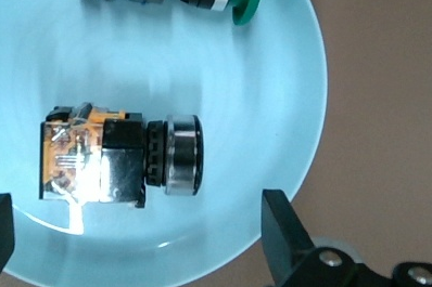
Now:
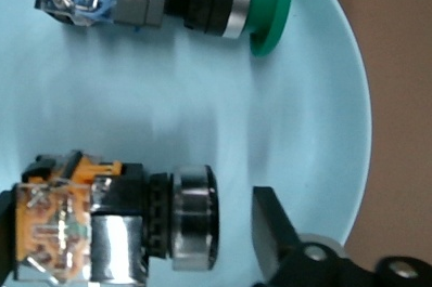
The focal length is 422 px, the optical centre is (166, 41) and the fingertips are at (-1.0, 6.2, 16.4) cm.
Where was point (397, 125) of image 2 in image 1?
[349, 90]
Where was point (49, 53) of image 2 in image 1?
[70, 21]
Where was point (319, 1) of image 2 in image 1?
out of view
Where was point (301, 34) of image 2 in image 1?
[273, 11]
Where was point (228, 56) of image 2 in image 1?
[214, 27]
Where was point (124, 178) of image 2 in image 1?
[128, 121]
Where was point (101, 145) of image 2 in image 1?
[108, 99]
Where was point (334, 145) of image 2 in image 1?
[298, 102]
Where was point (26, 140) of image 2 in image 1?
[48, 92]
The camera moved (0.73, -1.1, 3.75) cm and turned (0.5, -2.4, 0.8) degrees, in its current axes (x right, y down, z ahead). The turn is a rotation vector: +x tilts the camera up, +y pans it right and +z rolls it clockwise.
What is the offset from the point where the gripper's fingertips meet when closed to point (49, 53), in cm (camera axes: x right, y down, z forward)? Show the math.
In image 1: (70, 21)
Lens distortion: small
Without the rotation = (70, 21) rotated by (-0.5, 2.4, -0.8) degrees = (88, 26)
Shift in x = 88 - 49 = 39 px
Pixels from centre = 88 - 166 = -78 px
Depth = (focal length * move right - pixels from centre * move ahead) / shift = (422 * 0.73 - (-78) * 3.75) / 39 = (308.06 - (-292.5)) / 39 = 600.56 / 39 = 15.4 cm
Right of the camera = (x - centre x) * depth / focal length = (49 - 166) * 15.4 / 422 = -4.3 cm
Down from the camera = (y - centre y) * depth / focal length = (53 - 41) * 15.4 / 422 = 0.4 cm
Offset = (right, down, depth) - fingertips = (-4.3, 0.4, 15.4) - (-1.0, 6.2, 16.4) = (-3.3, -5.8, -1.0) cm
Would the fingertips close on that exact spot? no
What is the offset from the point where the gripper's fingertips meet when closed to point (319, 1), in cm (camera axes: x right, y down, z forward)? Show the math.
In image 1: out of view, so can't triangulate
Depth by eye ~ 14.9 cm
Right of the camera = (x - centre x) * depth / focal length = (319 - 166) * 14.9 / 422 = 5.4 cm
Down from the camera = (y - centre y) * depth / focal length = (1 - 41) * 14.9 / 422 = -1.4 cm
Offset = (right, down, depth) - fingertips = (5.4, -1.4, 14.9) - (-1.0, 6.2, 16.4) = (6.4, -7.6, -1.5) cm
Would the fingertips close on that exact spot? no
